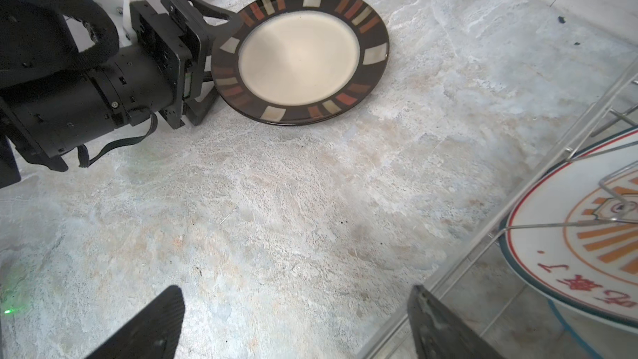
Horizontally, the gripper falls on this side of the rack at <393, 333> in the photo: left
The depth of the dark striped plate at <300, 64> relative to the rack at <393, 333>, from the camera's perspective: farther.
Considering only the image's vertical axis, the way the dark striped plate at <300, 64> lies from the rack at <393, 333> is up.
